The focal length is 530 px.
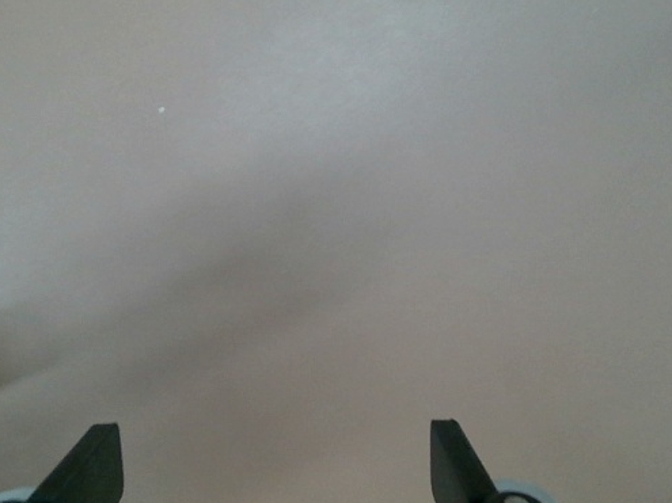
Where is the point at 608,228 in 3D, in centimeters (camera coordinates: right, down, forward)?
(30.3, -2.6, 59.5)

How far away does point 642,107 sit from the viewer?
1.866ft

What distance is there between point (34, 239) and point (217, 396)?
0.857 ft

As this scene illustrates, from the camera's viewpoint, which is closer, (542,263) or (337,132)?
(337,132)

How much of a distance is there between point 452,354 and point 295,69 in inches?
14.14

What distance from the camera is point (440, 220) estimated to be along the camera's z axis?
1.883 feet

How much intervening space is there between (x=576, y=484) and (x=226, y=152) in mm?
583

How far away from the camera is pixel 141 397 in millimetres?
585

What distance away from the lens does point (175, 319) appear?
1.865 ft

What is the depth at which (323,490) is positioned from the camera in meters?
0.634

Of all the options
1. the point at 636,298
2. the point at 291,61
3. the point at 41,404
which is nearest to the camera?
the point at 291,61

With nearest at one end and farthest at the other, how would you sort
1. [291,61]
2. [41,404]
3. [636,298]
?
[291,61]
[41,404]
[636,298]

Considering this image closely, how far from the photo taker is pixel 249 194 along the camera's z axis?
0.547 m

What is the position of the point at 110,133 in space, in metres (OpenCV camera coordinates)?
(-0.229, -0.120, 0.520)

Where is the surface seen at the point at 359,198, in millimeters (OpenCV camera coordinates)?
(24, -56, 560)

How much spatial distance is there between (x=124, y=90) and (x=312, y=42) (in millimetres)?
195

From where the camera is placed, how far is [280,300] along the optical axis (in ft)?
1.890

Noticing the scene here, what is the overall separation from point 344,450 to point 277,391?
0.111 m

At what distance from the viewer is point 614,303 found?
2.024ft

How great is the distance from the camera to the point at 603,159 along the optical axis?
1.893 ft

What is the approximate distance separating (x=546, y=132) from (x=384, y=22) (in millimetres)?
207

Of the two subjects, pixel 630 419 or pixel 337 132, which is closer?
pixel 337 132
